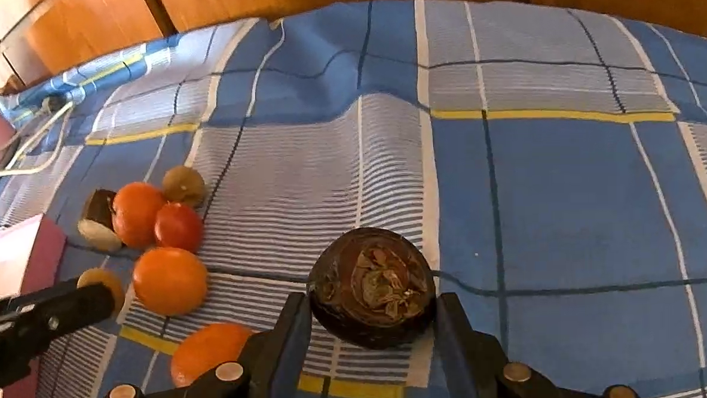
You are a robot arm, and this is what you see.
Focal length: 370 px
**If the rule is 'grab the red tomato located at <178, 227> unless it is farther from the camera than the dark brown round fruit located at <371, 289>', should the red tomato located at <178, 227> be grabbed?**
no

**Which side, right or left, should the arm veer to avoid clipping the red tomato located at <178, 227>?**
right

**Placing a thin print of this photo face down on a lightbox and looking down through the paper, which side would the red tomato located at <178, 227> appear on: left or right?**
right

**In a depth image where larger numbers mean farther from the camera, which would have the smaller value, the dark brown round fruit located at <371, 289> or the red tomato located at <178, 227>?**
the dark brown round fruit

